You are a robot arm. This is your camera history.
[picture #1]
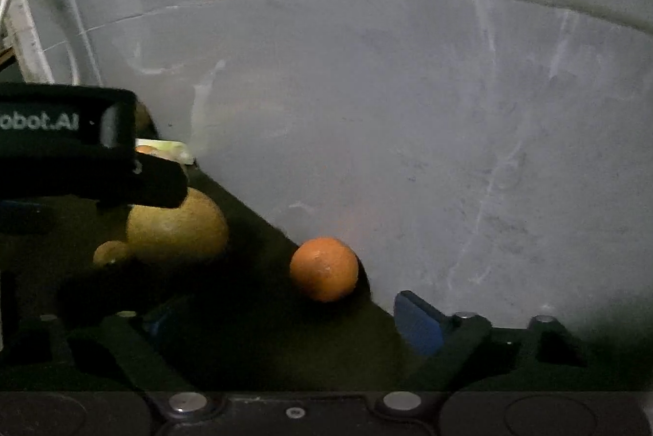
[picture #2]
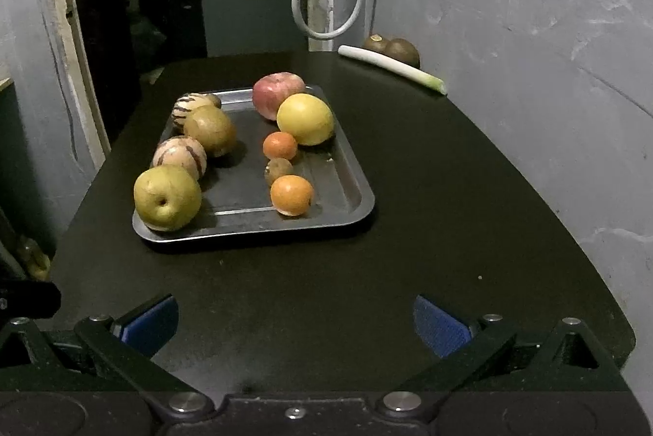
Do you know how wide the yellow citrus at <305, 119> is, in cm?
6 cm
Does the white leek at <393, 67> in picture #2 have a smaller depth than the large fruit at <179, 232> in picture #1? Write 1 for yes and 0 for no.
0
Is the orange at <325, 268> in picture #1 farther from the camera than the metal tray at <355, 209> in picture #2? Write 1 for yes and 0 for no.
0
